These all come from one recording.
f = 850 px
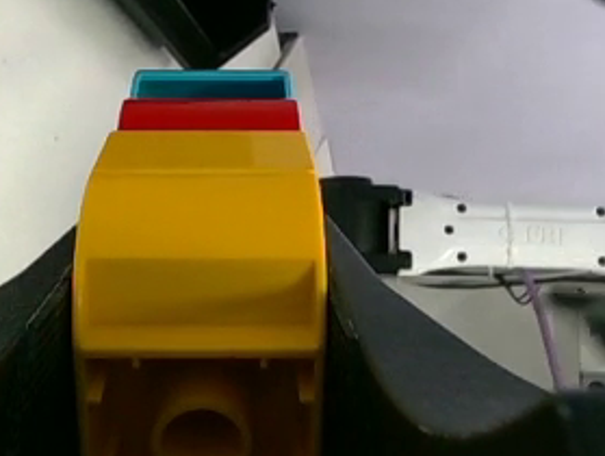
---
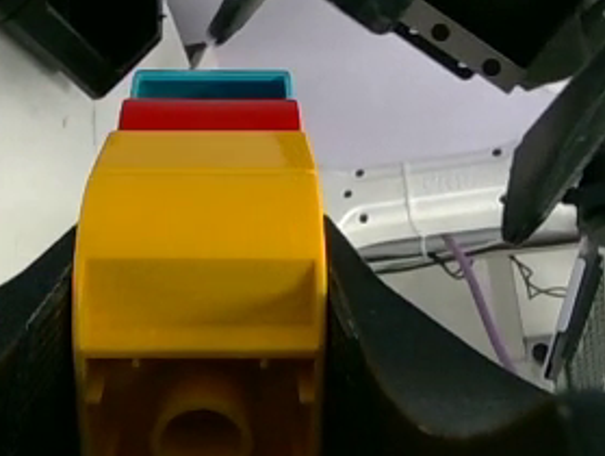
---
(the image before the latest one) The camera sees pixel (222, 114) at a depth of 5.6 inches.
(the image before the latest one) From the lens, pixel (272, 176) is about 4.4 inches away.
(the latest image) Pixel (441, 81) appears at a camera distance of 35.9 inches.
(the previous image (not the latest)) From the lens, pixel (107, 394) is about 4.3 inches away.
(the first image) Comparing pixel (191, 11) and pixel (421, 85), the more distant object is pixel (421, 85).
